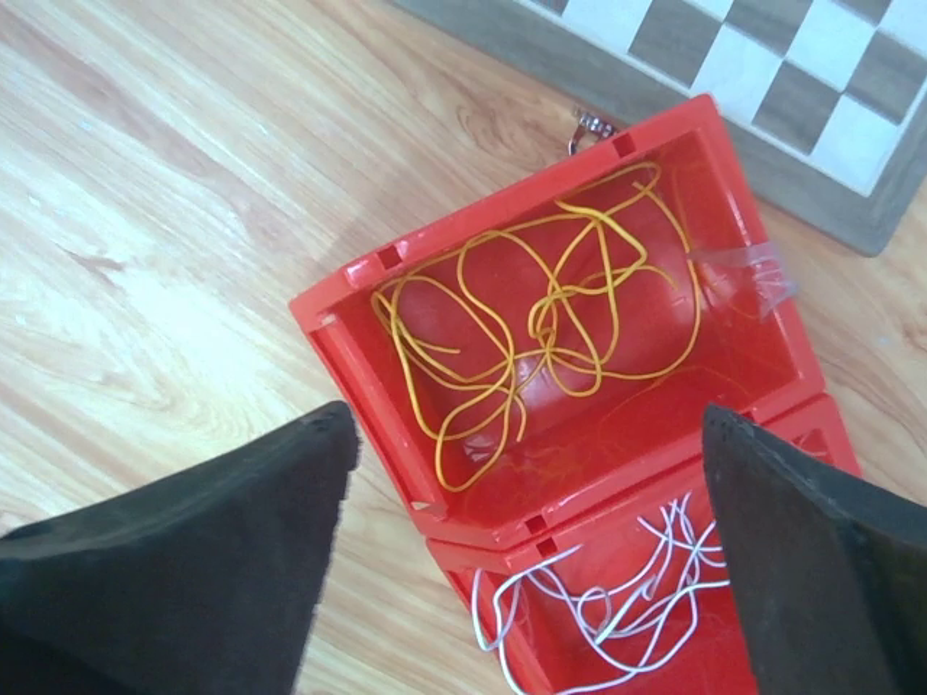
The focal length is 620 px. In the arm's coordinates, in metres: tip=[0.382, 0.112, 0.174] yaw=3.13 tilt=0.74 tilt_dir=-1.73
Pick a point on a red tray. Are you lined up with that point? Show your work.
Red tray: at (611, 437)
Spot straight below the gripper: (503, 338)
Gap right in the picture ≈ 0.045 m
Gap up in the picture ≈ -0.040 m
Picture right, in the arm's axes = (cos(yaw), sin(yaw)) = (cos(3.13), sin(3.13)) = (-1.000, 0.012)
Picture up, in the arm's axes = (-sin(yaw), cos(yaw)) = (-0.012, -1.000)
Move = gap right × picture right + gap up × picture up = 0.045 × (-1.000, 0.012) + (-0.040) × (-0.012, -1.000) = (-0.045, 0.041) m
New position = tip + move = (0.382, 0.112) + (-0.045, 0.041) = (0.337, 0.153) m
Length of the move = √((-0.045)² + 0.041²) = 0.061 m
Lined up (within 0.02 m)? 0.061 ≥ 0.02, so no
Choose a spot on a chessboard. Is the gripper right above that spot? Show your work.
Chessboard: at (837, 78)
Spot straight below the gripper: (503, 338)
Gap right in the picture ≈ 0.147 m
Gap up in the picture ≈ 0.114 m
Picture right, in the arm's axes = (cos(yaw), sin(yaw)) = (cos(3.13), sin(3.13)) = (-1.000, 0.012)
Picture up, in the arm's axes = (-sin(yaw), cos(yaw)) = (-0.012, -1.000)
Move = gap right × picture right + gap up × picture up = 0.147 × (-1.000, 0.012) + 0.114 × (-0.012, -1.000) = (-0.148, -0.112) m
New position = tip + move = (0.382, 0.112) + (-0.148, -0.112) = (0.234, 0.000) m
Length of the move = √((-0.148)² + (-0.112)²) = 0.186 m
Lined up (within 0.02 m)? 0.186 ≥ 0.02, so no
